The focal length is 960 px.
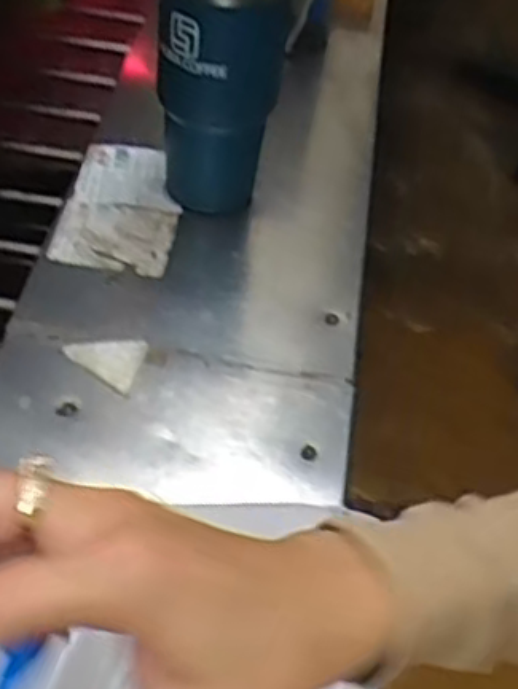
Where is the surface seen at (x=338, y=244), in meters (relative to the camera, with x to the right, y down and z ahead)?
(0.063, -0.079, 0.754)

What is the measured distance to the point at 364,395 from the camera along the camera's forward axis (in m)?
1.669

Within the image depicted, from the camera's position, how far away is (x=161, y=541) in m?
0.262

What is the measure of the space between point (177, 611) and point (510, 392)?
4.987ft

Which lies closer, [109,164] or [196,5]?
[196,5]

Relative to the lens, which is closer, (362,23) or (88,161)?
(88,161)

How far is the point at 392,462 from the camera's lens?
165.0 cm

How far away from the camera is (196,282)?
2.291 ft

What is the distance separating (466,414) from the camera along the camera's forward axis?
1.677 metres

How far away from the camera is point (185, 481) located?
0.579m

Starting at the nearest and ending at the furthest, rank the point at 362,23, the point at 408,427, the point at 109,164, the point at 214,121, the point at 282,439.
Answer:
the point at 282,439 < the point at 214,121 < the point at 109,164 < the point at 362,23 < the point at 408,427

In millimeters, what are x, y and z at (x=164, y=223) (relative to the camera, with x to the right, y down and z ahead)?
(-72, -93, 735)

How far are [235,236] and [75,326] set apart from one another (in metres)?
0.156

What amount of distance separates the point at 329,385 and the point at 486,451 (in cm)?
109.5

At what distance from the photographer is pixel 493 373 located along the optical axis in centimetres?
171.1

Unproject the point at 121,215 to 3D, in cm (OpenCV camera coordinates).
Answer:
(-10.6, -10.0, 73.7)

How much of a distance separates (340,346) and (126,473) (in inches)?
7.12

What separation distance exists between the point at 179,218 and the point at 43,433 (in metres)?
0.220

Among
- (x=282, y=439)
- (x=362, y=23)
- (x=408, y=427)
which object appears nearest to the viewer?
(x=282, y=439)

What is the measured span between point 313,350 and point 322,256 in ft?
0.330

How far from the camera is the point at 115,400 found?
2.013 feet

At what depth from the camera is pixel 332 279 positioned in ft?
2.337

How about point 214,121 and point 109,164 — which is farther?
point 109,164
